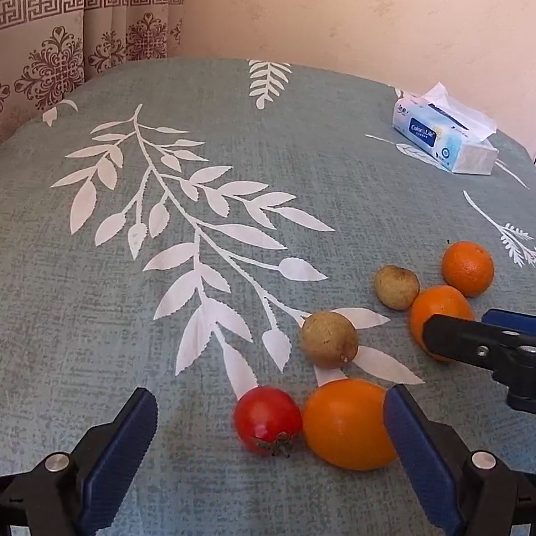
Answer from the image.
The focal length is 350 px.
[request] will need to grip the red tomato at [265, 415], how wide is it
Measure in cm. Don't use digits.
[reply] three centimetres
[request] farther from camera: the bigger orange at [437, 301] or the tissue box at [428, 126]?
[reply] the tissue box
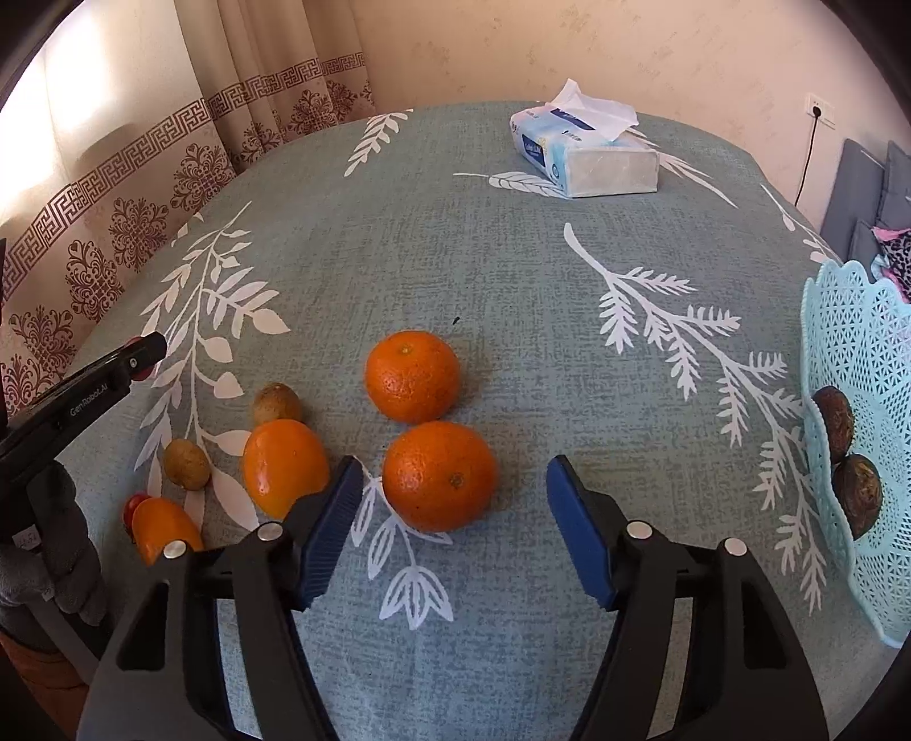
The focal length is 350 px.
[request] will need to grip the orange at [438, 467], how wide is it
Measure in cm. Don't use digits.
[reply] four centimetres
